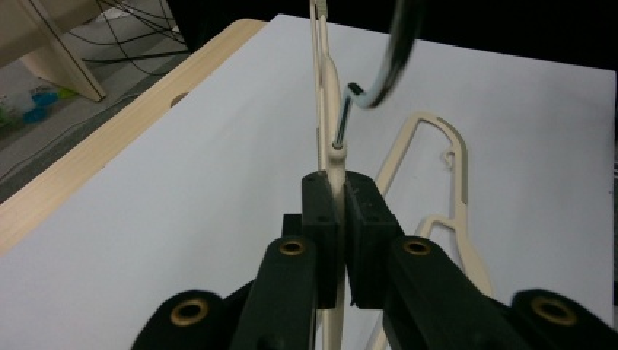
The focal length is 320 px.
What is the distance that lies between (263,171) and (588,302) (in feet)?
1.00

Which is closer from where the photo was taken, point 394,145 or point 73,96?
point 394,145

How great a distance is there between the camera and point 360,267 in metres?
0.08

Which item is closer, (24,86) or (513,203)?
(513,203)

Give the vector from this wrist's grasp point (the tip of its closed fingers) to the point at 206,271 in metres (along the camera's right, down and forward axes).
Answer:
(-0.102, 0.080, 0.171)

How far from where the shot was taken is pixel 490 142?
1.146ft

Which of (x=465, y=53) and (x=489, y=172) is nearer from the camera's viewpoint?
(x=489, y=172)

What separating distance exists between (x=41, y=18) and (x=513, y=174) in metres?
1.74

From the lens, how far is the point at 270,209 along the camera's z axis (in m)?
0.32

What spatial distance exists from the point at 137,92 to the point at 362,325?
1719 millimetres

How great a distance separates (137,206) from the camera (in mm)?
336

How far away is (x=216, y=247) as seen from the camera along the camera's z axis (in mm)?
299

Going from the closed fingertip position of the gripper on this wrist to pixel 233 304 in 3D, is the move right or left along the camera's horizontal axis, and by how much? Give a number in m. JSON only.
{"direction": "left", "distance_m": 0.025}

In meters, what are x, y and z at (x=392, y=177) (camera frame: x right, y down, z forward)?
(0.087, 0.002, 0.329)

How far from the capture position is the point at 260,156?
1.194 feet

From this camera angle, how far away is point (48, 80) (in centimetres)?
171.3

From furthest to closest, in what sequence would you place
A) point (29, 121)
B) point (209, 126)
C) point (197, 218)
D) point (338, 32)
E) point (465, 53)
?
point (29, 121) > point (338, 32) > point (465, 53) > point (209, 126) > point (197, 218)

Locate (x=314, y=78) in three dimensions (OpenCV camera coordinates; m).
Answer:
(0.007, -0.137, 0.445)

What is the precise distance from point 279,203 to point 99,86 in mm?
1673

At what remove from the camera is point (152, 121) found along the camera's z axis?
0.45m

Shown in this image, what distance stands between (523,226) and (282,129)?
27.2cm

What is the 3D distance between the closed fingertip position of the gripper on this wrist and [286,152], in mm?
256

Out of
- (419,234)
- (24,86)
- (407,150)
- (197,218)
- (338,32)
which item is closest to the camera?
(419,234)

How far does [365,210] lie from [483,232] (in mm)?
251

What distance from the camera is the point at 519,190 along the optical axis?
1.015 feet

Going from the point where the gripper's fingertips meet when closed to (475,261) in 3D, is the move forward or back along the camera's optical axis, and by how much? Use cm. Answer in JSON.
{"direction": "forward", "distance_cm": 15.6}

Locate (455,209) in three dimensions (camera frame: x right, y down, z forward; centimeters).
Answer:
(13.9, 3.2, 29.9)
